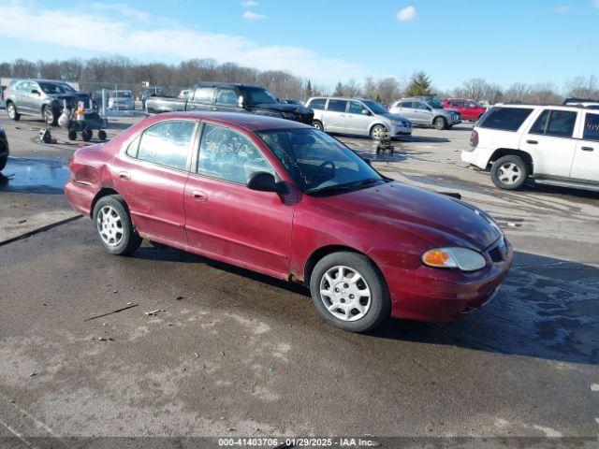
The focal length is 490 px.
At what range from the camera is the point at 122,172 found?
5.13m

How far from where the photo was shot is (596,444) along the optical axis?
2.79 metres

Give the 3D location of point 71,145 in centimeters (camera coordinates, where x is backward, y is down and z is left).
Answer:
(-1416, -230, 662)

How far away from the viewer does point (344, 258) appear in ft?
12.5

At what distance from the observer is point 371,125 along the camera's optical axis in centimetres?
1962

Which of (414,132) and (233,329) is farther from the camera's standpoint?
(414,132)

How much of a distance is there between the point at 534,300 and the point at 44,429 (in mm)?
4261

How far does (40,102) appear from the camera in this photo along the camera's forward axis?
19.9 m

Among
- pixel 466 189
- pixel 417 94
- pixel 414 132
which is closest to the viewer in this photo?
pixel 466 189

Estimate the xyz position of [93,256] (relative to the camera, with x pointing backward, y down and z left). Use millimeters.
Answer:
(-5449, 361, 2307)

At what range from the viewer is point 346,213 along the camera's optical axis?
3.90m

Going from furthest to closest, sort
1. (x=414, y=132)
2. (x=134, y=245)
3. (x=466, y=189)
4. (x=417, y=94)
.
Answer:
1. (x=417, y=94)
2. (x=414, y=132)
3. (x=466, y=189)
4. (x=134, y=245)

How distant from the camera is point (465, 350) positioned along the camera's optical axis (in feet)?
12.4

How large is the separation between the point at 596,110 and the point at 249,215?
8.53 metres

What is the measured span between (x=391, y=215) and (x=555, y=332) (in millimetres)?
1752

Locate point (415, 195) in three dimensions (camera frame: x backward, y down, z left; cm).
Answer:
(-459, -28, -109)

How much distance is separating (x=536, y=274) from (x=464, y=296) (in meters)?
2.39

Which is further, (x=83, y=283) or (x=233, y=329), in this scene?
(x=83, y=283)

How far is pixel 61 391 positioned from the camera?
3.07 m

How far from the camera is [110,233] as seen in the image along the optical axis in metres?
5.39

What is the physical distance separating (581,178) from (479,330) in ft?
23.6

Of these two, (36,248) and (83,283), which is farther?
(36,248)

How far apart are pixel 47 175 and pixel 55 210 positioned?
2970mm
